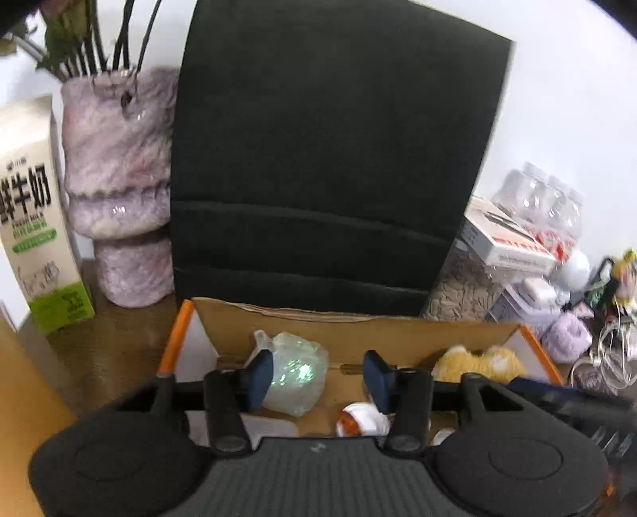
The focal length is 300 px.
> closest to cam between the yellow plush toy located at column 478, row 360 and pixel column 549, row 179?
yellow plush toy located at column 478, row 360
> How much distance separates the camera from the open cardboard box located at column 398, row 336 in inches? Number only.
9.3
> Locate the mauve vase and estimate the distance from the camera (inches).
column 120, row 191, 7.5 in
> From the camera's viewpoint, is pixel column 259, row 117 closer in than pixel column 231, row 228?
yep
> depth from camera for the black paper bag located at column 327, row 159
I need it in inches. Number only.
8.0
